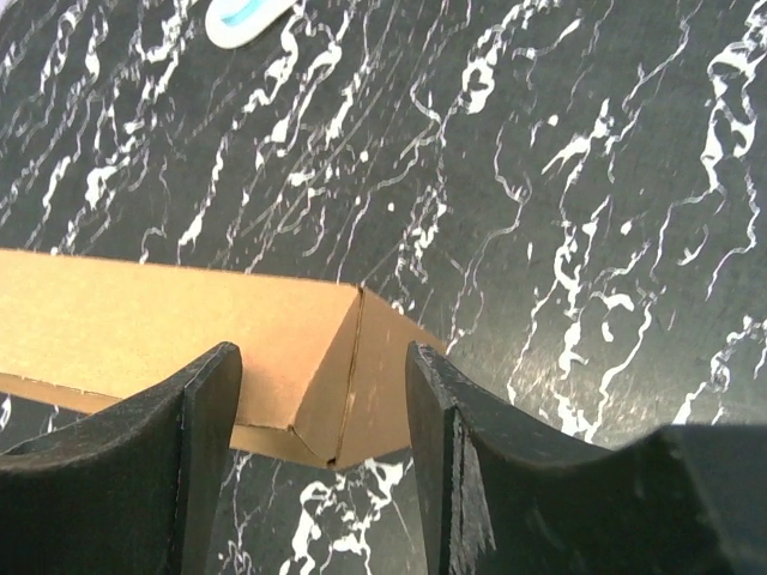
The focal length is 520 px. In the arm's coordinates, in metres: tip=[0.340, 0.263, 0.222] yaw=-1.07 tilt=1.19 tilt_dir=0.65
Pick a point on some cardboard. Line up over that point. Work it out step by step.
Cardboard: pixel (65, 330)
Spot straight below the gripper: (350, 367)
Offset right in the image ≈ -0.113 m
Offset up in the image ≈ 0.019 m
Image right, in the arm's axes = (cos(yaw), sin(yaw)) = (cos(-1.07), sin(-1.07)) = (0.480, -0.877)
Image up, in the arm's axes = (-sin(yaw), cos(yaw)) = (0.877, 0.480)
Move = offset right × image right + offset up × image up = -0.113 × (0.480, -0.877) + 0.019 × (0.877, 0.480) = (-0.038, 0.108) m
Goal = tip + move = (0.340, 0.263) + (-0.038, 0.108) = (0.302, 0.371) m
Length of the move = √((-0.038)² + 0.108²) = 0.114 m
Lined up to begin with (within 0.02 m)? 0.114 ≥ 0.02, so no
